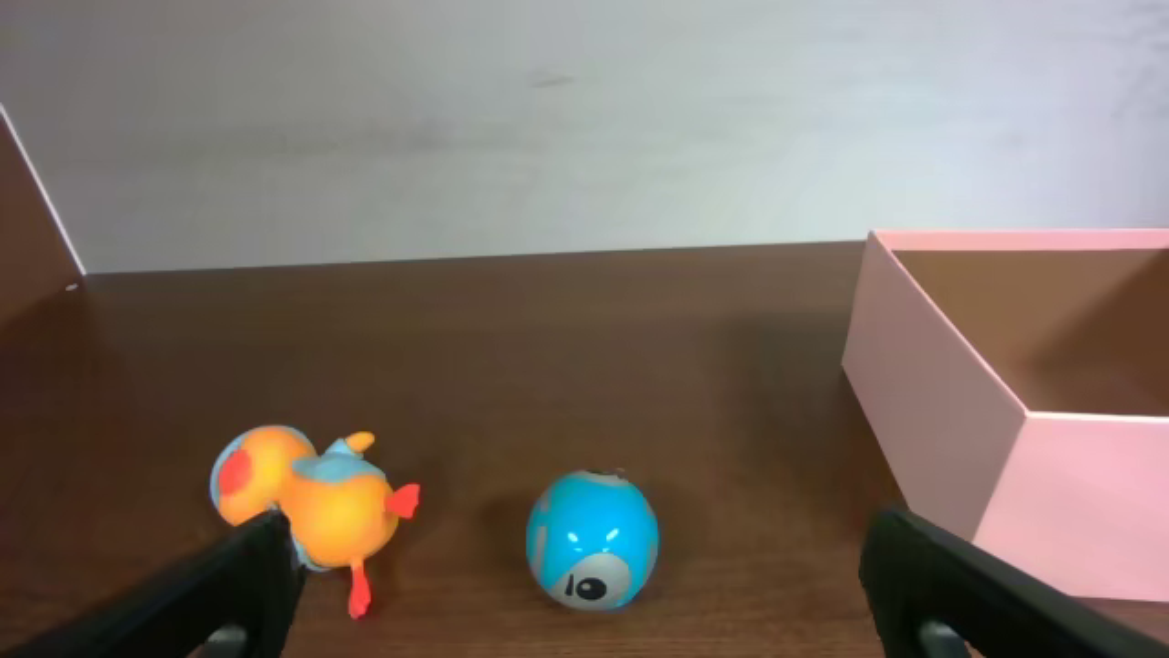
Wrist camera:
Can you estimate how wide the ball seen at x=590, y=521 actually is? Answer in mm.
56 millimeters
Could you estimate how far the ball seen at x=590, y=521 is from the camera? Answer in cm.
24.4 centimeters
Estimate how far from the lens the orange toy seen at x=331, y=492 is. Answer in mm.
273 millimeters
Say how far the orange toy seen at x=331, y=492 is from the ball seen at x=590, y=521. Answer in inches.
4.9 inches
